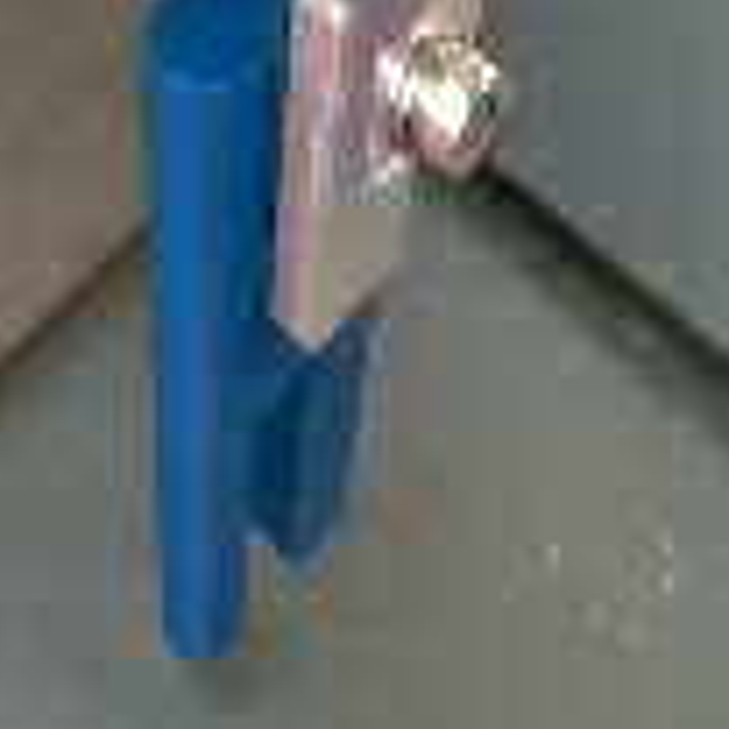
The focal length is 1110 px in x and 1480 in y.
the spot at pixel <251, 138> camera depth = 12.9 cm.
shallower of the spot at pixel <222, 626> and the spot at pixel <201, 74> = The spot at pixel <201, 74>.
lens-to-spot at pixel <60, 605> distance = 22.6 cm.
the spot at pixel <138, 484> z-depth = 24.2 cm.
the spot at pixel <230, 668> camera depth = 22.3 cm.
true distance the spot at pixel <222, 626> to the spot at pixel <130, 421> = 6.4 cm.
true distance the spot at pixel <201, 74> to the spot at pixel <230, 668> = 12.1 cm.
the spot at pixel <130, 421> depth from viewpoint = 25.1 cm.
